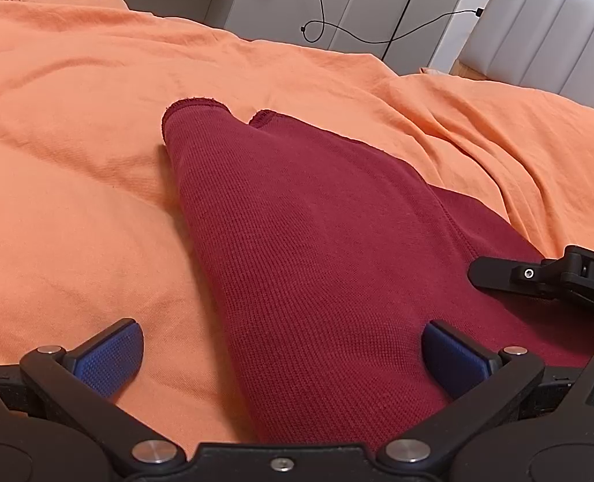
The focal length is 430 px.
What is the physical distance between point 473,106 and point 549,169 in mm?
144

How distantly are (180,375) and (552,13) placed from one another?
1495 mm

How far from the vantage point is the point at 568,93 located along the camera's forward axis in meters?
1.026

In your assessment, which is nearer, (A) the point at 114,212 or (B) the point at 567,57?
(A) the point at 114,212

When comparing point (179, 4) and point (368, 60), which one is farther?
point (179, 4)

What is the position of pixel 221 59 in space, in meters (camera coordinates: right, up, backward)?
(-0.090, 0.216, -0.476)

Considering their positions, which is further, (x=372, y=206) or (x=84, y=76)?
(x=84, y=76)

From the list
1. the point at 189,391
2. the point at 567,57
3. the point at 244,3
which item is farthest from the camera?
the point at 244,3

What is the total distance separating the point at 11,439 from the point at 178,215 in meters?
0.167

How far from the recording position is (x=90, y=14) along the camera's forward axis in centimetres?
41.3

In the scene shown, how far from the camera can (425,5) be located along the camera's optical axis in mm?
1739

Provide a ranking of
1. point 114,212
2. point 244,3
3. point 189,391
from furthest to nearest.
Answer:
1. point 244,3
2. point 114,212
3. point 189,391

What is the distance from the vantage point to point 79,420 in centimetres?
6.7

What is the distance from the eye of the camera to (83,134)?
9.19 inches

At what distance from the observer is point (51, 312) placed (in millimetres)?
132

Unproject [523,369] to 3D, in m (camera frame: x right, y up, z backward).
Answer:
(0.051, -0.030, -0.085)

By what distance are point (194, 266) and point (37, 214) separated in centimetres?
7.6

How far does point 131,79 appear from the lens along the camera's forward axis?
0.316 meters

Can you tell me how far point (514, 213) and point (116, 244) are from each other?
1.235 ft

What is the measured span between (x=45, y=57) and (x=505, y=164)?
1.578ft

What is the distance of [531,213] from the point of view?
41.5cm

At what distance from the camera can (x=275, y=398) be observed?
0.129 meters

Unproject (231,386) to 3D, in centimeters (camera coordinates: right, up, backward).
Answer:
(-2.3, -5.3, -14.8)
